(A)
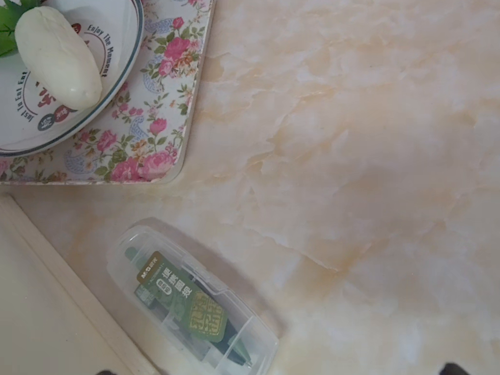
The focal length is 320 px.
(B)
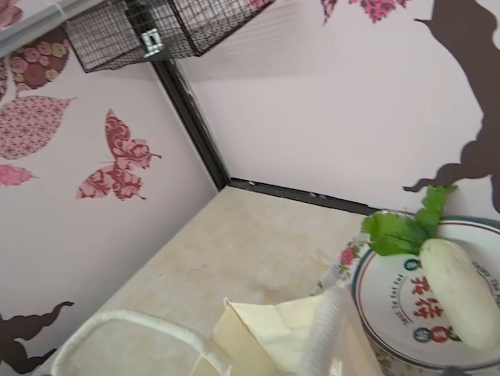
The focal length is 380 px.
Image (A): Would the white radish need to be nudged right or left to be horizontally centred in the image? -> Right.
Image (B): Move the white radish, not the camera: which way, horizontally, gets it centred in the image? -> Left.
